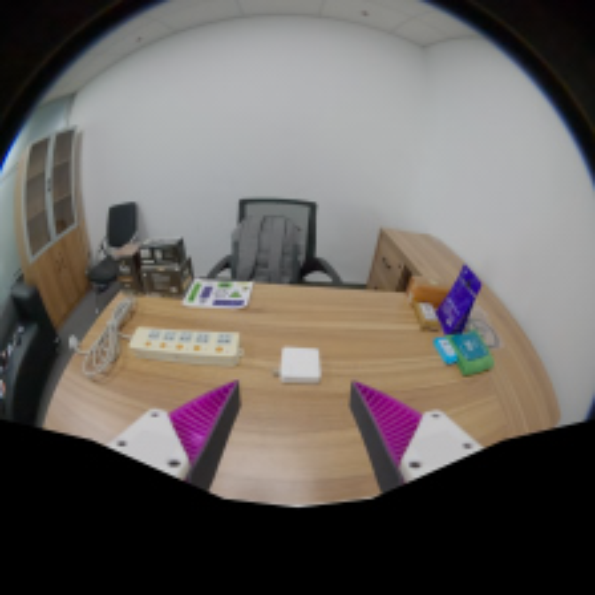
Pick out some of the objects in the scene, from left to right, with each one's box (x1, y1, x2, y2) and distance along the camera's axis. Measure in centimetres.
- black office chair: [88, 202, 138, 313], 144.0 cm
- black box: [114, 244, 143, 292], 53.0 cm
- white power strip: [130, 327, 242, 367], 44.2 cm
- black box: [141, 258, 194, 298], 58.0 cm
- black box: [141, 236, 186, 266], 53.5 cm
- black office chair: [207, 197, 343, 284], 115.9 cm
- gray backpack: [231, 215, 300, 284], 104.7 cm
- white square box: [279, 348, 321, 382], 44.7 cm
- wooden cabinet: [367, 228, 417, 292], 119.5 cm
- small brown box: [406, 276, 452, 308], 65.2 cm
- small brown box: [412, 300, 441, 332], 60.2 cm
- blue packet: [433, 337, 457, 364], 50.6 cm
- blue packet: [436, 266, 481, 335], 56.9 cm
- green packet: [446, 329, 494, 377], 46.8 cm

